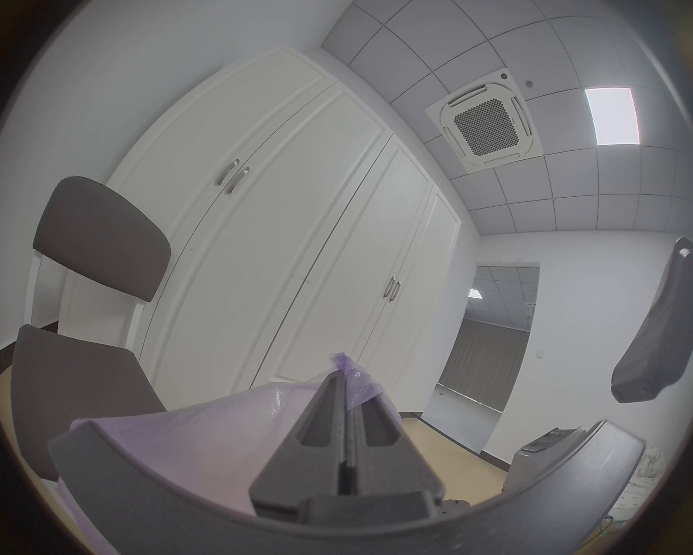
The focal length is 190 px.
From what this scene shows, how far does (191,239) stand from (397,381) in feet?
3.785

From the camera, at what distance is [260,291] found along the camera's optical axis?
588 millimetres

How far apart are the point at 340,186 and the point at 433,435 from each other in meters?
2.590

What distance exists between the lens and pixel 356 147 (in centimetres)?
72.8

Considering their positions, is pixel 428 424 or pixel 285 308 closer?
pixel 285 308

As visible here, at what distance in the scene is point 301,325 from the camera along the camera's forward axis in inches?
26.32

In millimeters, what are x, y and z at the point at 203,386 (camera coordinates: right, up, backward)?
(-494, -371, -493)

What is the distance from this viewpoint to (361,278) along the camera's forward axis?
78.8 cm

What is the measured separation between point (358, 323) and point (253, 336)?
16.79 inches

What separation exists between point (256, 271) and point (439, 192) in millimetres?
1118

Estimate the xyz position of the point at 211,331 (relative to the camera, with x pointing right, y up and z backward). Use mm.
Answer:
(-435, -169, -512)

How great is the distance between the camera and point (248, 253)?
56.0 cm

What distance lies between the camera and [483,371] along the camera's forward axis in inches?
197.91

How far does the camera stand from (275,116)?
54.5cm

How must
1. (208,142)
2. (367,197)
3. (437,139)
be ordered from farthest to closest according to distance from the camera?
(437,139) → (367,197) → (208,142)

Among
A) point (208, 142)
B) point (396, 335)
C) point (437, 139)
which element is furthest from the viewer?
point (437, 139)

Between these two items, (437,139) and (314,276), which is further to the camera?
(437,139)

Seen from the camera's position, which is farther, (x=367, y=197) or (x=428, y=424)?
(x=428, y=424)

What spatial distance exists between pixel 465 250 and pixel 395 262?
6.649ft

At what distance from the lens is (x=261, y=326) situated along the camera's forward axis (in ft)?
1.952

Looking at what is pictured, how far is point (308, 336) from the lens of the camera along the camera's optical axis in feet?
2.248

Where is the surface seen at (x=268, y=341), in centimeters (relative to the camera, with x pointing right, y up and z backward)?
(-27.3, -21.9, -60.9)

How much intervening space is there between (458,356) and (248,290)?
7442 mm
